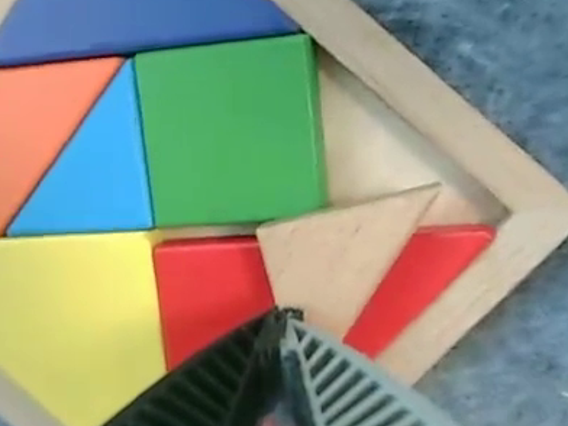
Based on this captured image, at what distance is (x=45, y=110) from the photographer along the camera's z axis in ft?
0.446

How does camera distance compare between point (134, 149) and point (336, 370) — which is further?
point (134, 149)

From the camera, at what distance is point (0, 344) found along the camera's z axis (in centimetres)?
14.9

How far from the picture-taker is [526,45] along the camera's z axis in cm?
12.2

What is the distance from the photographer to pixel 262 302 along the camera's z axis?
13.4cm

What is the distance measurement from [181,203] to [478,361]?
0.229ft

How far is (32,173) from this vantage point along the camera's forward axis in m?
0.139

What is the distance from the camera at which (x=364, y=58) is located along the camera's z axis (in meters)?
0.123

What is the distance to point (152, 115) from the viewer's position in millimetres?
131

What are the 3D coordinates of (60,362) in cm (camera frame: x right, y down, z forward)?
(-5.0, 3.4, 14.7)

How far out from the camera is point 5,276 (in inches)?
5.70

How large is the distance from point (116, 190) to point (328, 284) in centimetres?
4.8

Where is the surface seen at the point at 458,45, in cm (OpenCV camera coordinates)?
(3.3, -3.2, 12.5)

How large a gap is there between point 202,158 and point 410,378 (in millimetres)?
61

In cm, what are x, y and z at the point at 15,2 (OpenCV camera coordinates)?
(-5.4, -4.2, 13.5)

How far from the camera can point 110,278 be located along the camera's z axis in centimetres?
14.0

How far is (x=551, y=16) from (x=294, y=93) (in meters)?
0.049

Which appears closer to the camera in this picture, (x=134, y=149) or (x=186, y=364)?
(x=186, y=364)

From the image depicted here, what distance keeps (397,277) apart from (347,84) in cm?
3.9

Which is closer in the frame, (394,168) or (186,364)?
(186,364)

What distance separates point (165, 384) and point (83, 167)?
54 mm
